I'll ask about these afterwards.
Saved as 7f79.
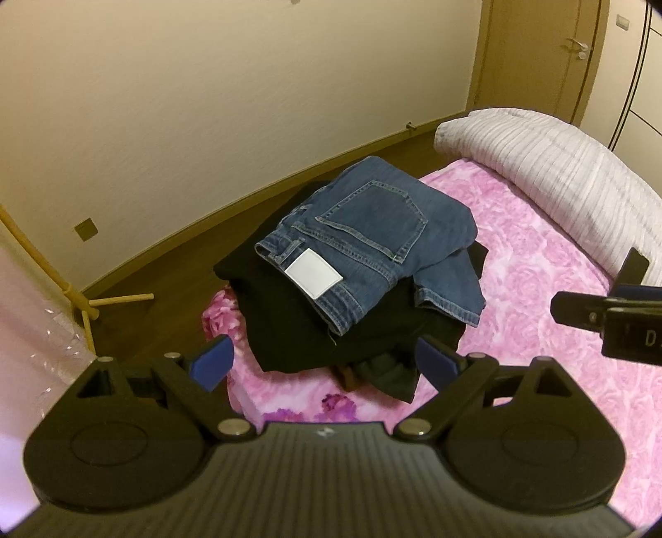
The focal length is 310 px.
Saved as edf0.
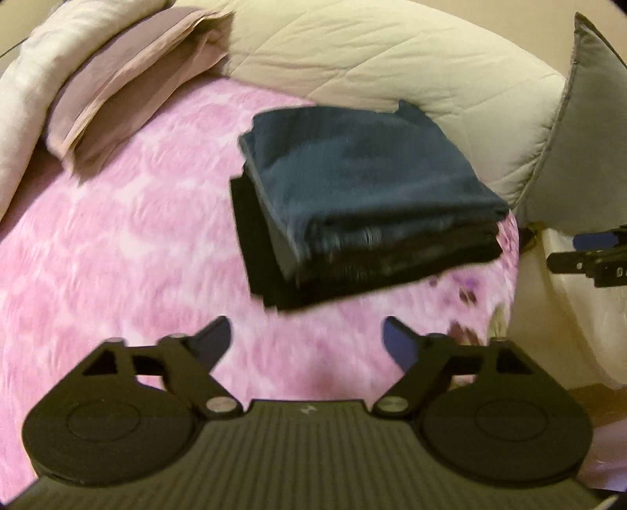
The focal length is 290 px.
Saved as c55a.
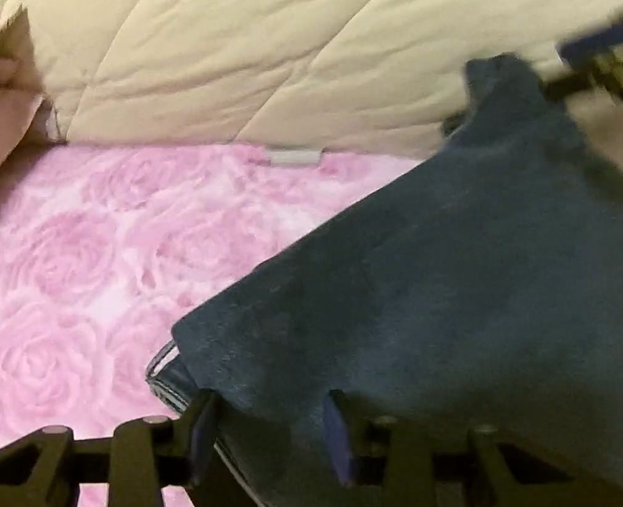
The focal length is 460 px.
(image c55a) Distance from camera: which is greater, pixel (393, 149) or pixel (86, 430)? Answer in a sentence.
Pixel (393, 149) is the more distant one.

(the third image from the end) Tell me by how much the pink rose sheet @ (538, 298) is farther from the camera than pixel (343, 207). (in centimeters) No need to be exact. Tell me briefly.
Roughly 15 centimetres.

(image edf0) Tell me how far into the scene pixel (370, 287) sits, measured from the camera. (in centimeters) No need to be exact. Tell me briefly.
Roughly 36 centimetres from the viewpoint.

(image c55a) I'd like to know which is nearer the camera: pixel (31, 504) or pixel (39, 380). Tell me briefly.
Should be pixel (31, 504).

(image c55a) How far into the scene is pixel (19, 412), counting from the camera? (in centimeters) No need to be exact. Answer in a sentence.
That's 27 centimetres.

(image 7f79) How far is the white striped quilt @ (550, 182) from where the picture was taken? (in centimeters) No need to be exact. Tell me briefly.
61 centimetres, roughly.

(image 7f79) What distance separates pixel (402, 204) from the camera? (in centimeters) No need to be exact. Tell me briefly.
34 centimetres or so.

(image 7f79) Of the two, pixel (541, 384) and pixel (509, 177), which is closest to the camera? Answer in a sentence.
I'd say pixel (541, 384).

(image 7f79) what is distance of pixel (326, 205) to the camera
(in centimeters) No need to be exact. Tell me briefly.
Close to 35 centimetres.

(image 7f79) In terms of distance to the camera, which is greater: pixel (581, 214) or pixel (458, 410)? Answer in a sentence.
That would be pixel (581, 214).

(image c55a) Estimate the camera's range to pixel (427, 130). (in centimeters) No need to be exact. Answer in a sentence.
It's roughly 38 centimetres from the lens.

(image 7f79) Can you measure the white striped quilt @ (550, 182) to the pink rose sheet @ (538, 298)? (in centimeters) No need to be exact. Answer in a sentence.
I get 34 centimetres.

